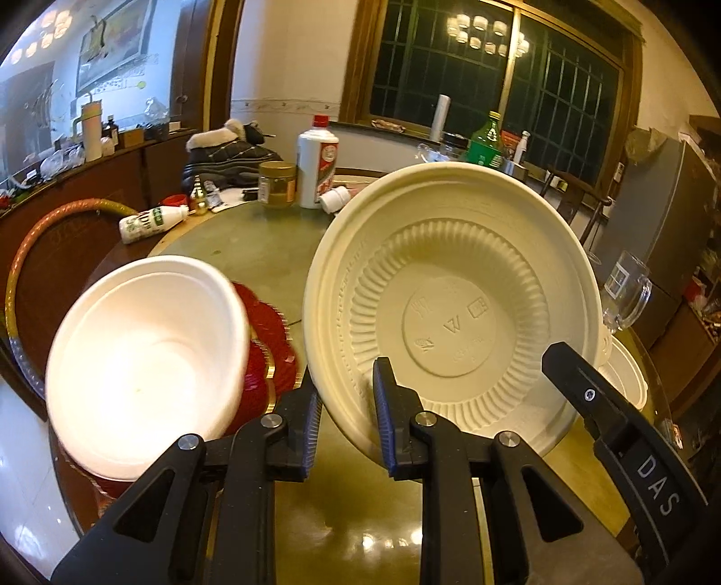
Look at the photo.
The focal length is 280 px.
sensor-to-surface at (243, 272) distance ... 38cm
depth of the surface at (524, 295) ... 14cm
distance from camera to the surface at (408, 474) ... 6cm
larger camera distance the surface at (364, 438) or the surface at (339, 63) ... the surface at (339, 63)
